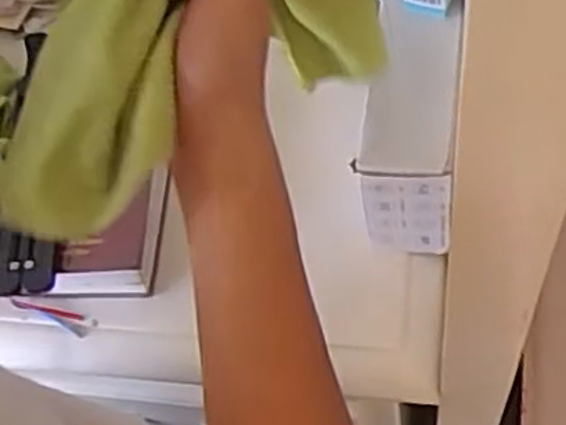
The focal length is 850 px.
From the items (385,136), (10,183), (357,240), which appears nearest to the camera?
(10,183)

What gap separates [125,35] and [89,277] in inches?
13.98

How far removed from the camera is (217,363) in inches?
15.06

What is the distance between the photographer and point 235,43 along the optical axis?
0.346 m

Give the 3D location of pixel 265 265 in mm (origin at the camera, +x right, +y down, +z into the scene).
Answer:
(-8, 23, 373)

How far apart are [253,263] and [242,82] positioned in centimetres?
7.9

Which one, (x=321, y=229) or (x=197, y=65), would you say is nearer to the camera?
(x=197, y=65)

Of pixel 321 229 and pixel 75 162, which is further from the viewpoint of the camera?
pixel 321 229

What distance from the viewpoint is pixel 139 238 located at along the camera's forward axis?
2.105 ft

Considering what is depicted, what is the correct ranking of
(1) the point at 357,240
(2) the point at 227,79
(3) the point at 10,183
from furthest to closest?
(1) the point at 357,240 > (3) the point at 10,183 > (2) the point at 227,79

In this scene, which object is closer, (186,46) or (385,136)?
(186,46)

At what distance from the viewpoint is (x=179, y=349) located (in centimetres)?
66.4

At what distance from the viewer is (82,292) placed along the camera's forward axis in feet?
2.244

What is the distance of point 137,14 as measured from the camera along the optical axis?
354mm

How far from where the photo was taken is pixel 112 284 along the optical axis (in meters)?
0.679

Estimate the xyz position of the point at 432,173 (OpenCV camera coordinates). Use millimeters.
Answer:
(99, -26, 558)

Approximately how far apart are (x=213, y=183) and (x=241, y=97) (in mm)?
40

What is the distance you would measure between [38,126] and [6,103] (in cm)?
35.7

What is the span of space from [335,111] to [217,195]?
1.194 ft

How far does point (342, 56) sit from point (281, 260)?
193 mm

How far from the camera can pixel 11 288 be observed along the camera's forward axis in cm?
64.4

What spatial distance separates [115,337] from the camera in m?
0.675

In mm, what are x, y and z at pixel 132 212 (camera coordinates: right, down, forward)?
(-110, -1, 637)
